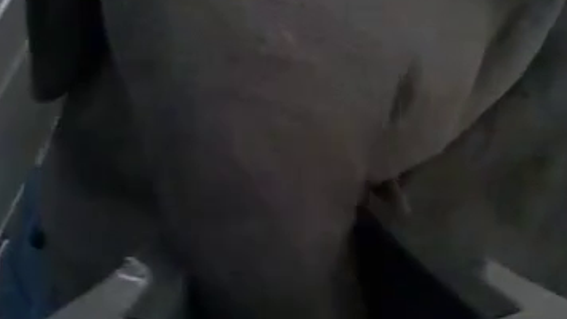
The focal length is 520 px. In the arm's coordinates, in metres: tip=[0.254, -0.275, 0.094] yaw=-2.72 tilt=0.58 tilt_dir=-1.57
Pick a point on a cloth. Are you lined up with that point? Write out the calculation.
Cloth: pixel (271, 265)
Spot straight below the gripper: (301, 218)
Error right in the image ≈ -0.014 m
Error up in the image ≈ -0.008 m
Image right, in the arm's axes = (cos(yaw), sin(yaw)) = (cos(-2.72), sin(-2.72)) = (-0.912, -0.409)
Image up, in the arm's axes = (-sin(yaw), cos(yaw)) = (0.409, -0.912)
Move = error right · image right + error up · image up = -0.014 · (-0.912, -0.409) + (-0.008) · (0.409, -0.912) = (0.009, 0.013) m
Goal = tip + move = (0.254, -0.275) + (0.009, 0.013) = (0.263, -0.262) m
Length of the move = √(0.009² + 0.013²) = 0.016 m
Lined up (within 0.02 m)? 0.016 < 0.02, so yes
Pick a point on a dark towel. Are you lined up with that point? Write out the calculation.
Dark towel: pixel (255, 88)
Spot straight below the gripper: (301, 218)
Error right in the image ≈ -0.017 m
Error up in the image ≈ 0.020 m
Image right, in the arm's axes = (cos(yaw), sin(yaw)) = (cos(-2.72), sin(-2.72)) = (-0.912, -0.409)
Image up, in the arm's axes = (-sin(yaw), cos(yaw)) = (0.409, -0.912)
Move = error right · image right + error up · image up = -0.017 · (-0.912, -0.409) + 0.020 · (0.409, -0.912) = (0.024, -0.011) m
Goal = tip + move = (0.254, -0.275) + (0.024, -0.011) = (0.278, -0.286) m
Length of the move = √(0.024² + (-0.011)²) = 0.026 m
Lined up (within 0.02 m)? 0.026 ≥ 0.02, so no
